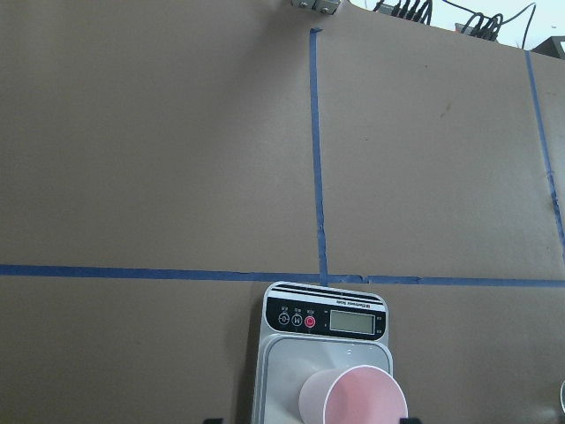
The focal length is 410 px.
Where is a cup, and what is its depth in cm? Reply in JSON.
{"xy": [357, 395], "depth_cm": 39.6}
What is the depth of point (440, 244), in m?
0.541
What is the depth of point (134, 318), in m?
0.404
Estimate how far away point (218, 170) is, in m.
0.472
